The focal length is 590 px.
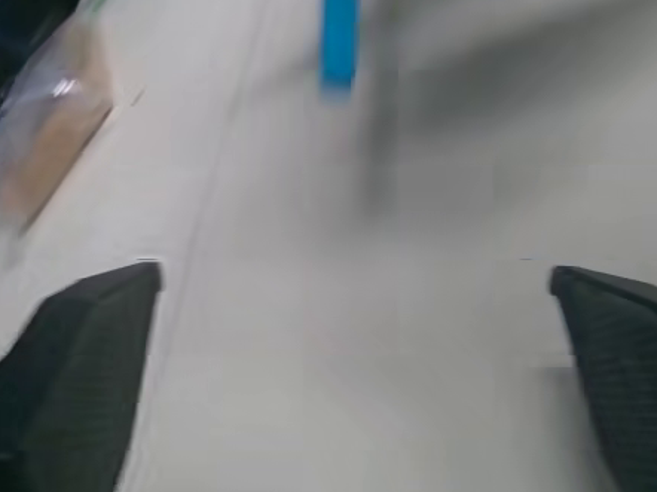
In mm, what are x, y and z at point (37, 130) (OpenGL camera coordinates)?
(-209, 84, -411)

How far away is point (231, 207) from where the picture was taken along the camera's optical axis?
9.53 inches

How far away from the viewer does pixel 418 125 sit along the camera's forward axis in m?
0.178

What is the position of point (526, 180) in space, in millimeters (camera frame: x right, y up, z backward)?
(47, 16, -142)

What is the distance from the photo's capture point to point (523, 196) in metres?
0.141

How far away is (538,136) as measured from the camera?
0.475ft

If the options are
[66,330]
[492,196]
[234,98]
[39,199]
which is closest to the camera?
[66,330]

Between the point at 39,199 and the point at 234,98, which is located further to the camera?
the point at 39,199

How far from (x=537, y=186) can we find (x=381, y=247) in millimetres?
47

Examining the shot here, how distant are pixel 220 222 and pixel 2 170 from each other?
283mm

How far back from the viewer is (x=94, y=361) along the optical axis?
0.072 meters

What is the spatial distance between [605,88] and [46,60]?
45.1 cm

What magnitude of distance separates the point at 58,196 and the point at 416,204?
34.9cm

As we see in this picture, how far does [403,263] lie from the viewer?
160 mm

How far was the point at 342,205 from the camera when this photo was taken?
189 millimetres

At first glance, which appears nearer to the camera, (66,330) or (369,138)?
(66,330)

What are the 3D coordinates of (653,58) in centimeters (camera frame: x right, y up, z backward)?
(7.2, 4.2, -13.2)

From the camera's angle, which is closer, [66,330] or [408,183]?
[66,330]

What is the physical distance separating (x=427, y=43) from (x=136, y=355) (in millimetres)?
144

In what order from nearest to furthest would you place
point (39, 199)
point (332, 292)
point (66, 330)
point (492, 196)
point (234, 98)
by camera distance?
1. point (66, 330)
2. point (492, 196)
3. point (332, 292)
4. point (234, 98)
5. point (39, 199)

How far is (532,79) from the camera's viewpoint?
6.02 inches

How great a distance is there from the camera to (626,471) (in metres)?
0.081

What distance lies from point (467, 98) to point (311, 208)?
6.3 centimetres
